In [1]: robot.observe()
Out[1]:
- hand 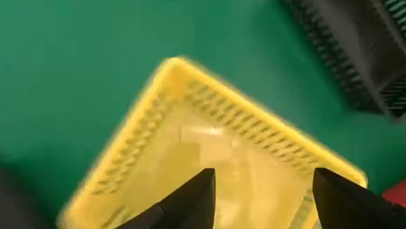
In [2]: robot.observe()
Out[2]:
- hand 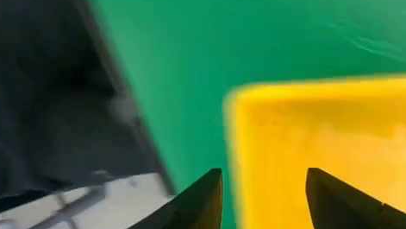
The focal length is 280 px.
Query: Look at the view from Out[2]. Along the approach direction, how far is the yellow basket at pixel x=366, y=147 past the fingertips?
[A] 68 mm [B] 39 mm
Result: A
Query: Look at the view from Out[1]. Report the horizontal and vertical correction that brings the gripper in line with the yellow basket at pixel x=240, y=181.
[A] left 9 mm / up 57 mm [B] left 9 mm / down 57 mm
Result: B
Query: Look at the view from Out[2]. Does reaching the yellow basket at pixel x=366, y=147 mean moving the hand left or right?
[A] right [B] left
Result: A
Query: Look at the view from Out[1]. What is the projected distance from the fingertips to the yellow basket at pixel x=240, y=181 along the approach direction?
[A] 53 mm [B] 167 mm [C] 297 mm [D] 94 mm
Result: D
